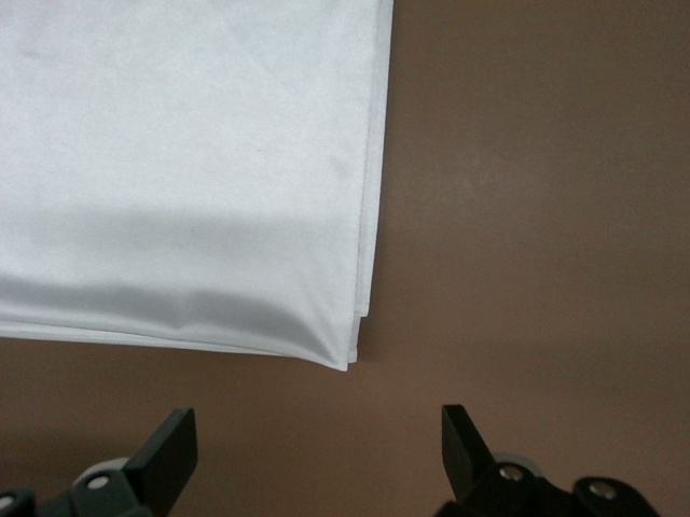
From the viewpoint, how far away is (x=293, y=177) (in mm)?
309

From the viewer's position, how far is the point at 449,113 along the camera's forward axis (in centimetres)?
30.8

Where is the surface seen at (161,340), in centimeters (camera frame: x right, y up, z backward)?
(-14.4, -6.2, -32.0)

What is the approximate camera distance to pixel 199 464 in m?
0.341

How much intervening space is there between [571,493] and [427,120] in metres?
0.263

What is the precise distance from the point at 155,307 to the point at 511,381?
0.284 m

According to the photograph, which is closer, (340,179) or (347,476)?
(340,179)

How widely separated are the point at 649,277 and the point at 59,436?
1.603 ft

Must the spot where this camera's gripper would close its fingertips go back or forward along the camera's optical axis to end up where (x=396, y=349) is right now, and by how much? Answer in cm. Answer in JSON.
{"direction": "forward", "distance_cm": 16.5}

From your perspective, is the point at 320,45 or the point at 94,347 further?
the point at 94,347

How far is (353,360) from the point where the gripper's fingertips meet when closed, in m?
0.163

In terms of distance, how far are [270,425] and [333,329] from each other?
0.330 ft

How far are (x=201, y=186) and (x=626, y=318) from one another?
0.344 meters

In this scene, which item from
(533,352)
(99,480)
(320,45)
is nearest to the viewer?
(99,480)

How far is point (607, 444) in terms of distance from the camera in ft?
1.103

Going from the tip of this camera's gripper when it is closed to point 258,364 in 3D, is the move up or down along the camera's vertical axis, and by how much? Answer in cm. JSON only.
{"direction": "down", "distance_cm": 2.3}

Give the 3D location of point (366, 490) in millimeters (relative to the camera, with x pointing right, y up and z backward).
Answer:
(15, -190, -342)

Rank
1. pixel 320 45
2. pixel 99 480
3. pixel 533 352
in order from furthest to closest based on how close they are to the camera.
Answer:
pixel 533 352, pixel 320 45, pixel 99 480

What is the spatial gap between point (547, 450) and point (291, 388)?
0.214 meters

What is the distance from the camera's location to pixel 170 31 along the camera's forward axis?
301 mm

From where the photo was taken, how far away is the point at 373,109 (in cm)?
30.3

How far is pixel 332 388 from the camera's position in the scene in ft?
1.091

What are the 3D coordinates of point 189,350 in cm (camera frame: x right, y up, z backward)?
(-12.6, -7.2, -33.0)

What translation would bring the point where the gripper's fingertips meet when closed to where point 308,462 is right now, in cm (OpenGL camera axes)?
(-2.1, -10.6, -17.6)

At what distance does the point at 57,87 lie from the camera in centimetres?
30.6

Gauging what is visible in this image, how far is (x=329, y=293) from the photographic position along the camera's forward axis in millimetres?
313

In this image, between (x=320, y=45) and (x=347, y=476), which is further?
(x=347, y=476)
